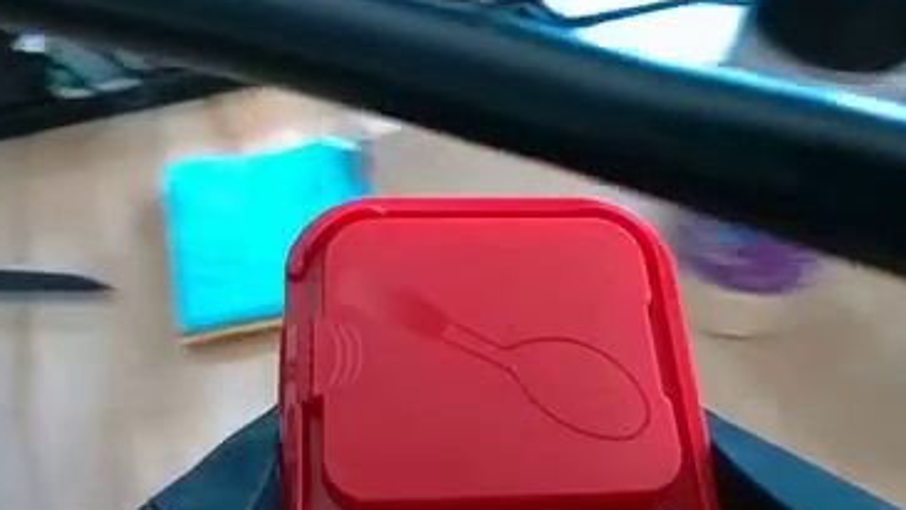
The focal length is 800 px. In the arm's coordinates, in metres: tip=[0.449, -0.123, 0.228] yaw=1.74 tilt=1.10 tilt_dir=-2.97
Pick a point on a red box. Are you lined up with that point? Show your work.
Red box: at (491, 444)
Where the gripper would land if lowered vertically: (490, 434)
Error right in the image: about -0.002 m
Error up in the image: about -0.014 m
Image right, in the arm's axes = (cos(yaw), sin(yaw)) = (cos(1.74), sin(1.74)) = (-0.168, 0.986)
Image up, in the arm's axes = (-sin(yaw), cos(yaw)) = (-0.986, -0.168)
Move = error right * image right + error up * image up = -0.002 * (-0.168, 0.986) + (-0.014) * (-0.986, -0.168) = (0.014, 0.000) m
New position = tip + move = (0.449, -0.123) + (0.014, 0.000) = (0.463, -0.123) m
Length of the move = sqrt(0.014^2 + 0.000^2) = 0.014 m
Lined up (within 0.02 m)? 0.014 < 0.02, so yes
